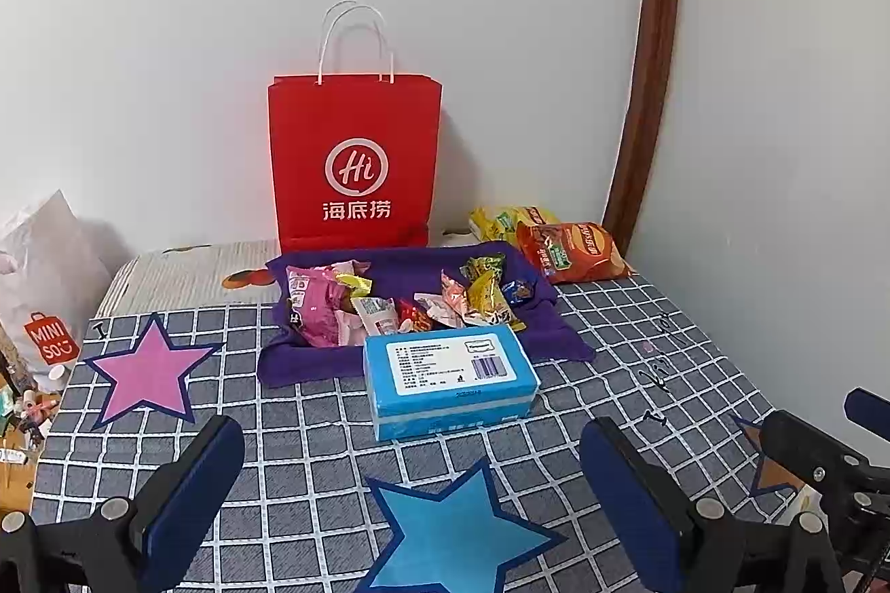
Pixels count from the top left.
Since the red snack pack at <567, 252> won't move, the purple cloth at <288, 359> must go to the right in the image to meet it.
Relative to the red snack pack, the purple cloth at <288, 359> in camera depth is closer.
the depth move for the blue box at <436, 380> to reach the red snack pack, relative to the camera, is farther
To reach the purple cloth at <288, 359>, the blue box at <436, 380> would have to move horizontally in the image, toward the left.
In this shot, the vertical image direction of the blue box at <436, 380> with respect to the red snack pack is down.
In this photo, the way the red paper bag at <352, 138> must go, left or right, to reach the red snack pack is right.
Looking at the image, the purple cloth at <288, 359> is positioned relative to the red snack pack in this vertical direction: down.
